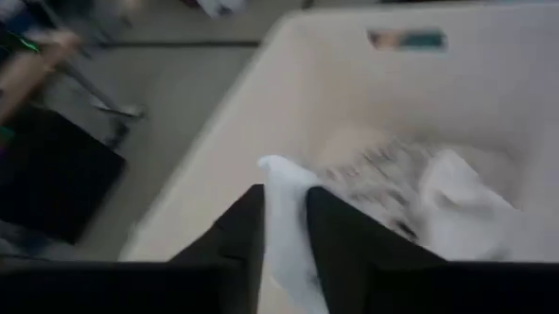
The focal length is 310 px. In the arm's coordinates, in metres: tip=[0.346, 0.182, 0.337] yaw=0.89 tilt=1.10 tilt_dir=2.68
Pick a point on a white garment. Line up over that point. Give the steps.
White garment: at (284, 221)
Where the gripper would land: (286, 200)
Error right in the picture ≈ -0.003 m
Error up in the picture ≈ -0.005 m
Picture right, in the arm's axes = (cos(yaw), sin(yaw)) = (cos(0.89), sin(0.89)) = (0.629, 0.777)
Picture up, in the arm's axes = (-sin(yaw), cos(yaw)) = (-0.777, 0.629)
Move = error right × picture right + error up × picture up = -0.003 × (0.629, 0.777) + (-0.005) × (-0.777, 0.629) = (0.002, -0.005) m
Goal = tip + move = (0.346, 0.182) + (0.002, -0.005) = (0.348, 0.177) m
Length of the move = √(0.002² + (-0.005)²) = 0.005 m
Lined up already (within 0.02 m)? 0.005 < 0.02, so yes
